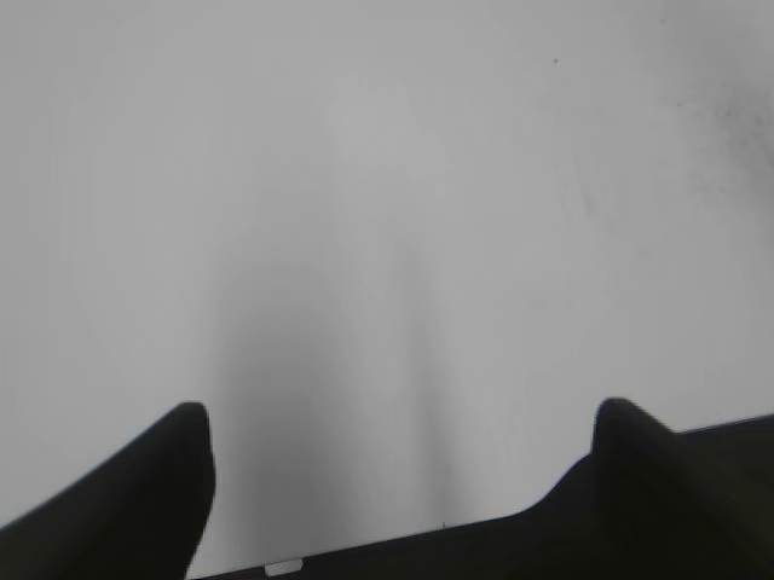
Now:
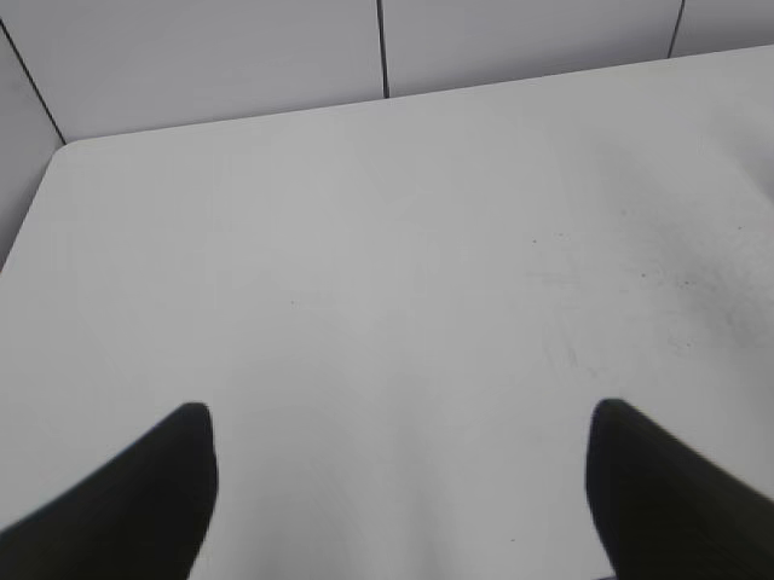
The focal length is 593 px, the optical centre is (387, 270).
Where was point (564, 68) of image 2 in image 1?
out of view
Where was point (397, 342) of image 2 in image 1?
[391, 196]
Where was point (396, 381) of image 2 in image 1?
[391, 242]
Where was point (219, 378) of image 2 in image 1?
[192, 241]
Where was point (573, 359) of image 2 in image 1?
[591, 214]
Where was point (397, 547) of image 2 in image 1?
[397, 423]
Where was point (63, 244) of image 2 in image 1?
out of view
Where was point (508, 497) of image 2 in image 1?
[514, 369]
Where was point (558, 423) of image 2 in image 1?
[570, 288]
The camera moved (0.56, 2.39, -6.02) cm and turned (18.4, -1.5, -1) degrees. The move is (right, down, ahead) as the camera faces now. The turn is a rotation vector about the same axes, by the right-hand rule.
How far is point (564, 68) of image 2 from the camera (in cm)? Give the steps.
Same point in image 1: out of view, so can't triangulate
Depth by eye ≈ 75.6 cm
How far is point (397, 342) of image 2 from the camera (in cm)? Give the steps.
Same point in image 1: (391, 196)
Lens distortion: small
Without the rotation = (391, 196) rotated by (-18.4, 1.5, 1) degrees = (406, 389)
Parallax in y = 389 − 342 = 47 px
Pixels from centre = 389 − 270 = 119 px
Depth = (focal length × move down − pixels from centre × move ahead) / parallax = (593 × 2.39 − 119 × (-6.02)) / 47 = (1417.27 − (-716.38)) / 47 = 2133.65 / 47 = 45.4 cm
